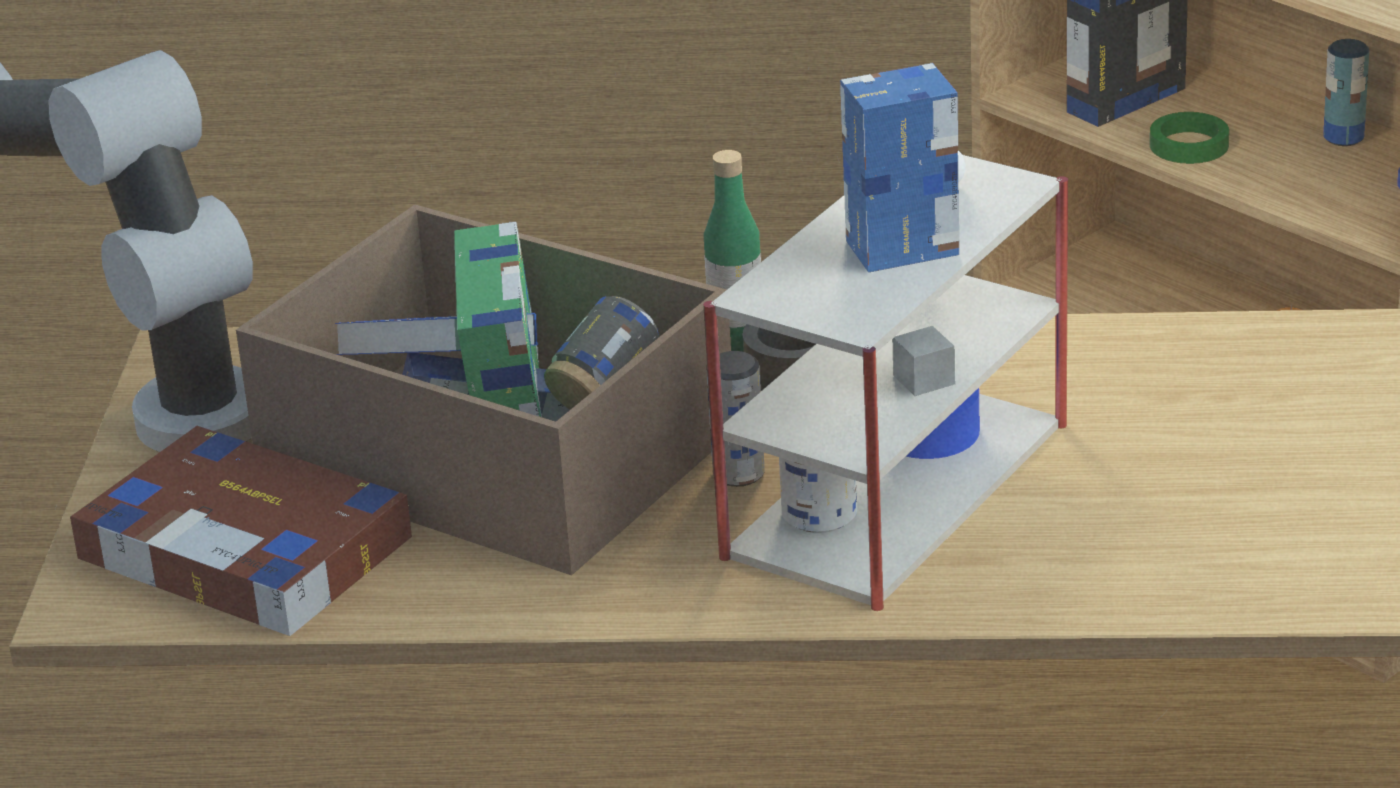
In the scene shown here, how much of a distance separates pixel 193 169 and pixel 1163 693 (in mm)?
2247

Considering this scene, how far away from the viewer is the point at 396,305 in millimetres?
3488

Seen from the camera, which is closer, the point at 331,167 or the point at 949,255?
the point at 949,255

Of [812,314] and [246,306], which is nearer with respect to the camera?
[812,314]

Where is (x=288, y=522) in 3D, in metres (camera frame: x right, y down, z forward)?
(-0.405, 0.126, 3.184)

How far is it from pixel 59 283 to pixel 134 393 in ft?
6.463

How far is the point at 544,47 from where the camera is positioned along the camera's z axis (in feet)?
20.017

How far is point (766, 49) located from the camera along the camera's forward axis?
237.83 inches

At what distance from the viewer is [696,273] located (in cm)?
533.0

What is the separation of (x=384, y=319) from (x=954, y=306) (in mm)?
628

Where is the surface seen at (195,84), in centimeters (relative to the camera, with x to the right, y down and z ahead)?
(-94.2, -57.8, 604.7)

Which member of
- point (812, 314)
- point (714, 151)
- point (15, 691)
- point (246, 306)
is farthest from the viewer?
point (714, 151)

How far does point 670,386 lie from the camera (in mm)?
3242

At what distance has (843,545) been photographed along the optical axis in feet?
10.402

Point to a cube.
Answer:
(923,360)

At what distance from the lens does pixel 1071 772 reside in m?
4.162

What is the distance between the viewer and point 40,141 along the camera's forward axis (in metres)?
3.385

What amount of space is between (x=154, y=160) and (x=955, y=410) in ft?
2.796
